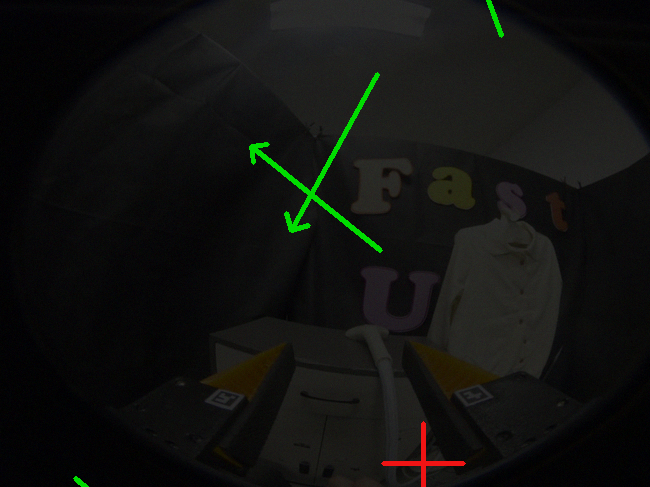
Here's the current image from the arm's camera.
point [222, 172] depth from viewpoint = 21.2 inches
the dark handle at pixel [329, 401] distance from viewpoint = 11.3 inches
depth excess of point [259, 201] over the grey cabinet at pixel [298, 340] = 9.6 inches
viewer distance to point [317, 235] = 34.4 inches
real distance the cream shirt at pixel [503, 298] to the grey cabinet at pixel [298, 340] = 21.0 inches
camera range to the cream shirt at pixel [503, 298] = 16.6 inches
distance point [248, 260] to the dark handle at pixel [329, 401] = 19.5 inches
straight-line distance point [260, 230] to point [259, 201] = 4.4 inches
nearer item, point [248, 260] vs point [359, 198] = Point [248, 260]
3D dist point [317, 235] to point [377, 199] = 12.0 inches
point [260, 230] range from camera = 27.2 inches
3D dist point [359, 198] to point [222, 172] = 22.5 inches
